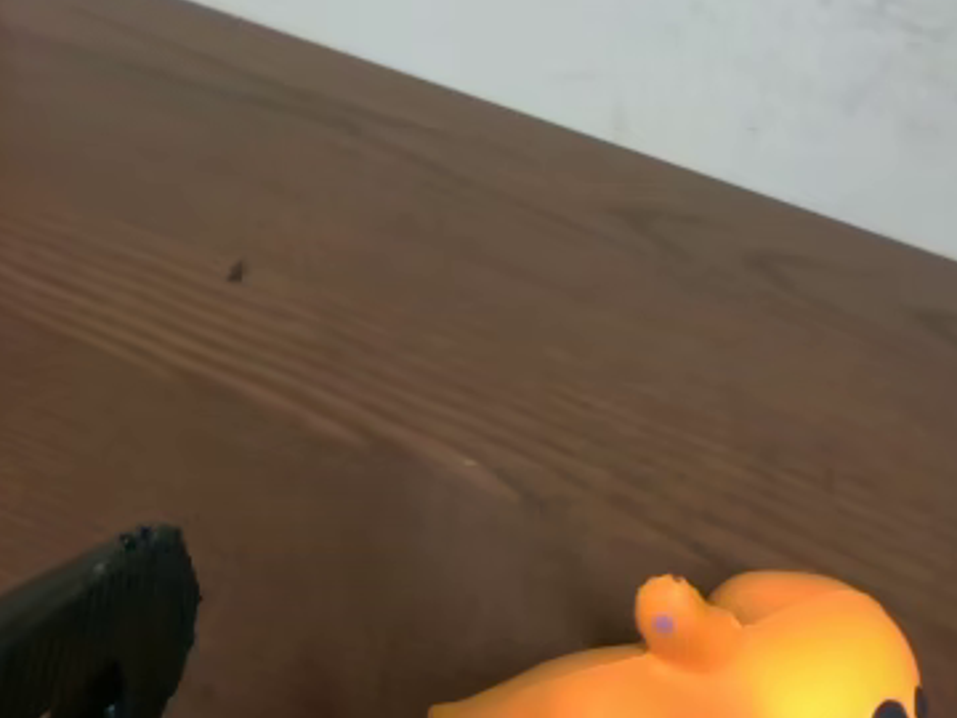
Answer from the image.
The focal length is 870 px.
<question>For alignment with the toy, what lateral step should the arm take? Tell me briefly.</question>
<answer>4.6 cm to the right, roughly.</answer>
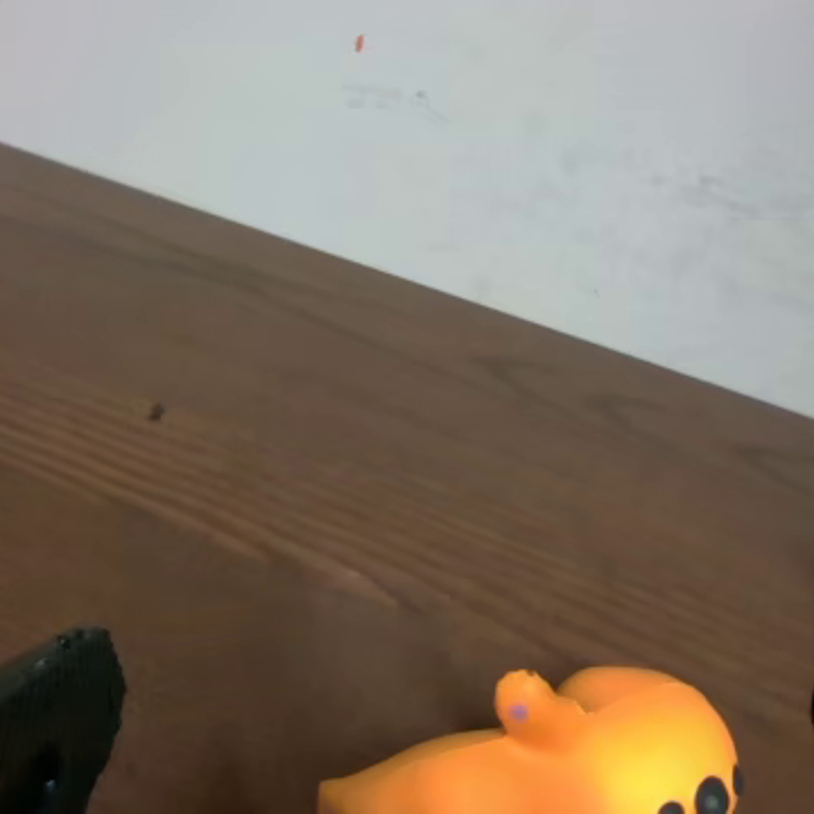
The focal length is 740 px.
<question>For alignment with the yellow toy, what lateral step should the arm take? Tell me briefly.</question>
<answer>4.6 cm to the right, roughly.</answer>
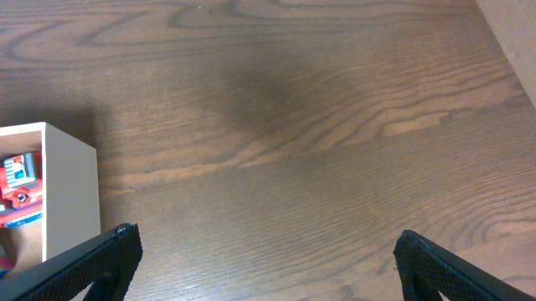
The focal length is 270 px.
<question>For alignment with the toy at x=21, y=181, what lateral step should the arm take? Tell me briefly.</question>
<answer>24.5 cm to the left, roughly.</answer>
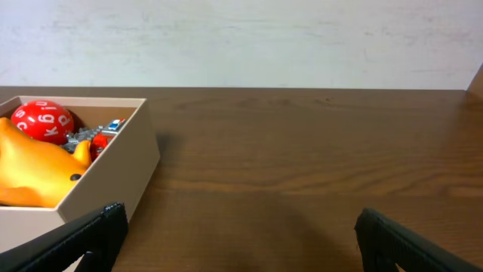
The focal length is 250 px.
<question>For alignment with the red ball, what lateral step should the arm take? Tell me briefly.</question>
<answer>24.9 cm to the left, roughly.</answer>
